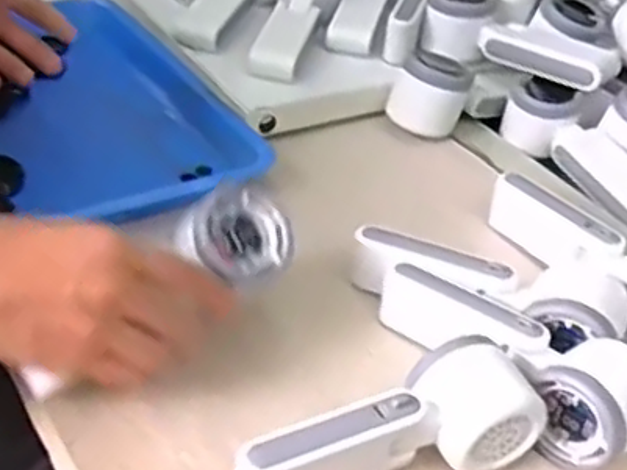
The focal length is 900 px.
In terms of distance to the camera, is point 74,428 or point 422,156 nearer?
point 74,428

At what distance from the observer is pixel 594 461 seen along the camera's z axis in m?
0.481

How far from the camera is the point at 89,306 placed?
1.440 ft

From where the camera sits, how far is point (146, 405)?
19.66 inches

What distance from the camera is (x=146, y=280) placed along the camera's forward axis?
456 millimetres

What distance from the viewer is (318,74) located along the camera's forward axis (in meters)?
0.752

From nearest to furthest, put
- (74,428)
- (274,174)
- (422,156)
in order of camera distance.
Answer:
(74,428), (274,174), (422,156)

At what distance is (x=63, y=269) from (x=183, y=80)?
36.8cm

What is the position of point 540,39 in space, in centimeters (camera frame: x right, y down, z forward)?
(19.7, -17.1, 82.7)

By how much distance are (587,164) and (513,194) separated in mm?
117

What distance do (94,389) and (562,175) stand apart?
0.441 m

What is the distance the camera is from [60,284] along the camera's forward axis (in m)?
0.426

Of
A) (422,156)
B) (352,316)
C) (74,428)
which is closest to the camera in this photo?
(74,428)

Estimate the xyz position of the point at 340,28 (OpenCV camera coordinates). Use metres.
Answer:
(0.022, -0.181, 0.811)

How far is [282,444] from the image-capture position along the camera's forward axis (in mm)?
428

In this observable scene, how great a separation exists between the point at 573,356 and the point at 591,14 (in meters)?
0.433

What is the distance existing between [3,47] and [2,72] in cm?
2.1

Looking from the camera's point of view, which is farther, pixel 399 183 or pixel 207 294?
pixel 399 183

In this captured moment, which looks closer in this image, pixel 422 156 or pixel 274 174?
pixel 274 174

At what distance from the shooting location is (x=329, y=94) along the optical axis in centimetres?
74.7

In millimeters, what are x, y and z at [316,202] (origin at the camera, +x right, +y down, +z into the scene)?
(1, -23, 661)

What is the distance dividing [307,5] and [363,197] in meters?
0.216

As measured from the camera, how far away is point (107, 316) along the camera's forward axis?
44.9 cm
